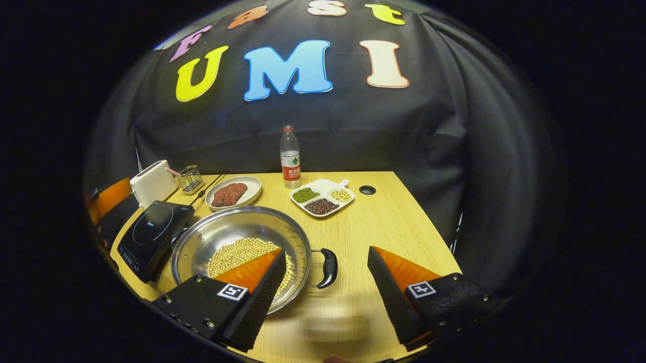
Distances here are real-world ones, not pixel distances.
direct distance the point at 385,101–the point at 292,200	20 in.
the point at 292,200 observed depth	18 in.
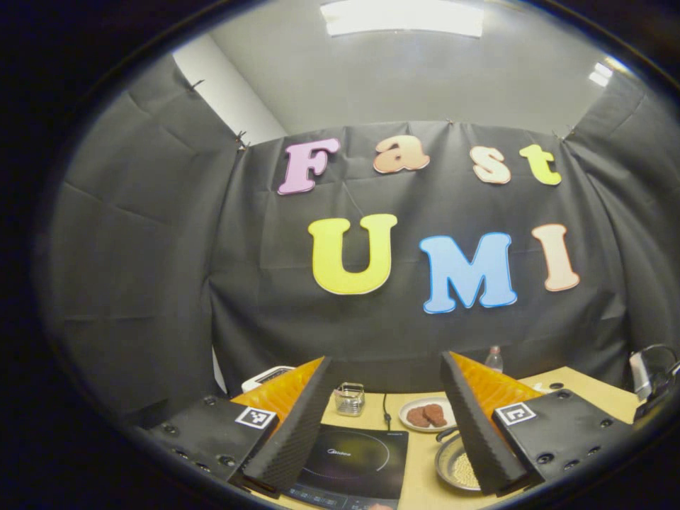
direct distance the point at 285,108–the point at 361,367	125 in.
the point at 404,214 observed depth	34 in.
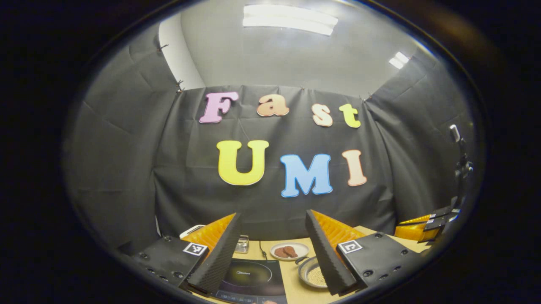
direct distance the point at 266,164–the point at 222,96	33 in.
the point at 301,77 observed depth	93 in.
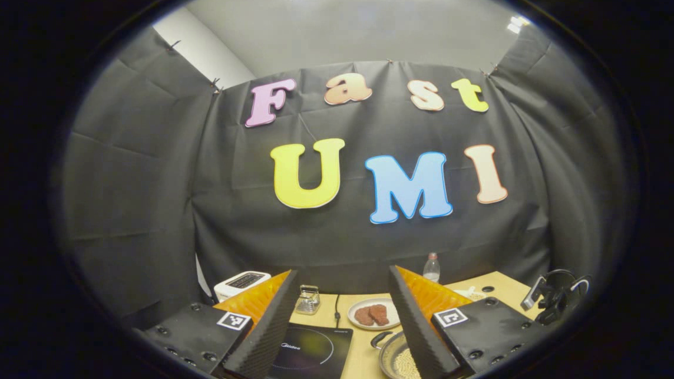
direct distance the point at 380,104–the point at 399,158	15 in.
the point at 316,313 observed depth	22 in.
